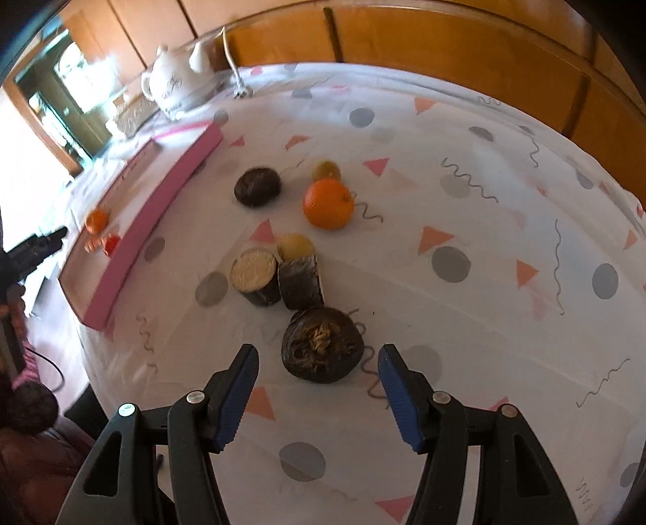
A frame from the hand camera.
In this image, the depth of the spot at pixel (275, 74) is roughly 350 millimetres.
Relative to the camera, the spot at pixel (308, 101) sits at a depth of 261 millimetres.
Of the two, the spot at pixel (353, 135) and the spot at pixel (193, 325), the farther is the spot at pixel (353, 135).
